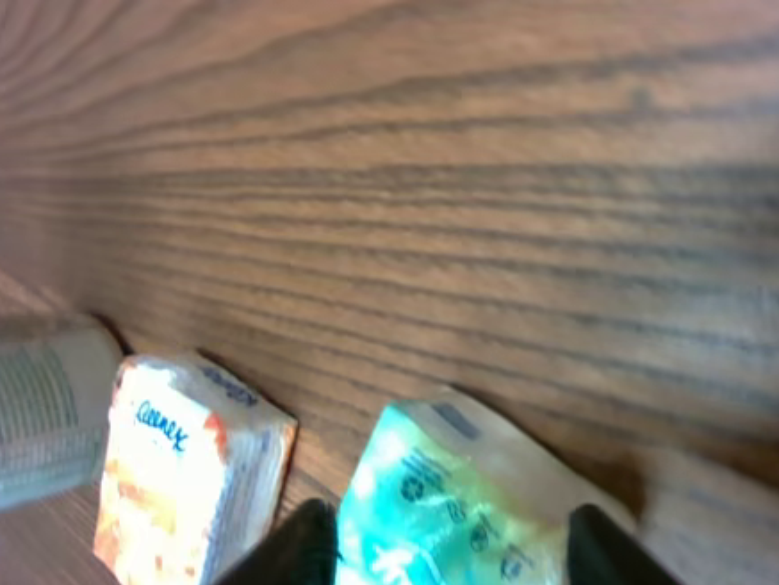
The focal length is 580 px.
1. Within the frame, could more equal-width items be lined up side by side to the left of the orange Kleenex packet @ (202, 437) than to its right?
no
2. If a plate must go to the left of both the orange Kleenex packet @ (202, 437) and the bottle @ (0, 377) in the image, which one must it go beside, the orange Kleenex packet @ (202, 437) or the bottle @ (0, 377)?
the bottle
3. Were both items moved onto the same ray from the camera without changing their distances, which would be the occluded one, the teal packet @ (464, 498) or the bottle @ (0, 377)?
the bottle
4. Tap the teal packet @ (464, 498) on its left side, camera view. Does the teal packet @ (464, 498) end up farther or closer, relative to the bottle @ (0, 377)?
farther
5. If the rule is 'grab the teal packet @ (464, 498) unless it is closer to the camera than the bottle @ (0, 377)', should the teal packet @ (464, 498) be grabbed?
no
